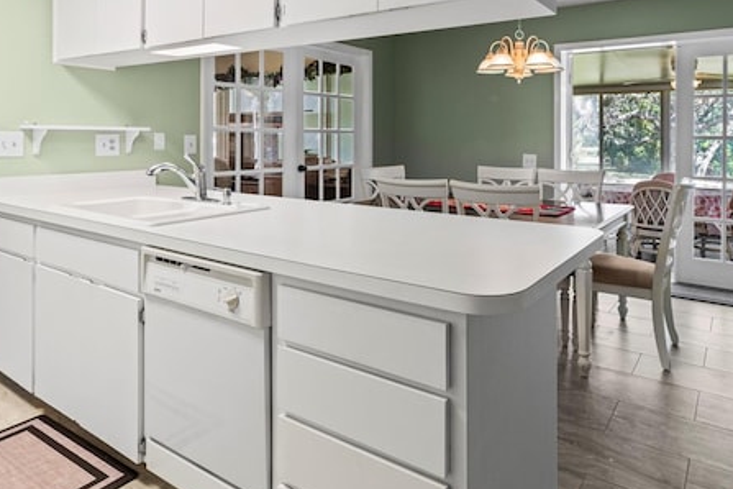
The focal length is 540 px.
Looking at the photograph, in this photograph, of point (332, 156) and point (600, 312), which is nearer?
point (600, 312)

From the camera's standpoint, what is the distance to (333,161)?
494cm

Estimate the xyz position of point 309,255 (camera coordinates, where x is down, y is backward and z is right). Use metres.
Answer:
(0.02, -1.33, -0.14)

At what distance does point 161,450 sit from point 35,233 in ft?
3.60

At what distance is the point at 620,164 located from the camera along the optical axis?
22.6ft

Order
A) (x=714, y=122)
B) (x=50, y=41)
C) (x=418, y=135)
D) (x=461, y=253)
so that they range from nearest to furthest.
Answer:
1. (x=461, y=253)
2. (x=50, y=41)
3. (x=714, y=122)
4. (x=418, y=135)

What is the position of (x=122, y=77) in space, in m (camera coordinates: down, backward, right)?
(-0.92, -3.02, -1.34)

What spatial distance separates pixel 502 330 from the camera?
1.22 metres

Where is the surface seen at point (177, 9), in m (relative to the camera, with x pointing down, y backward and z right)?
(-0.95, -2.18, -0.76)

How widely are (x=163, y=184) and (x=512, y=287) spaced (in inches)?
105

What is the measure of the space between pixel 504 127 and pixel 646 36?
1399 mm

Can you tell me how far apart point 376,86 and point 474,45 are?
1.04 metres

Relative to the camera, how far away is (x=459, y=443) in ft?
3.56

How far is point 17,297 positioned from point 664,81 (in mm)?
6880

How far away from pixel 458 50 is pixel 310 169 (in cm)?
198

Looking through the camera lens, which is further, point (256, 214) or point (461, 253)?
point (256, 214)

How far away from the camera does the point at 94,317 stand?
1.96 m

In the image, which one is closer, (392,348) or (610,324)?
(392,348)

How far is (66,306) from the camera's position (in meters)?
2.10

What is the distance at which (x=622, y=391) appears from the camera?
2.54m

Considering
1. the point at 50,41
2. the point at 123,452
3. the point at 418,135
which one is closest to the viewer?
the point at 123,452

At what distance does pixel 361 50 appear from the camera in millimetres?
5024

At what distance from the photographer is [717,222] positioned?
13.9ft
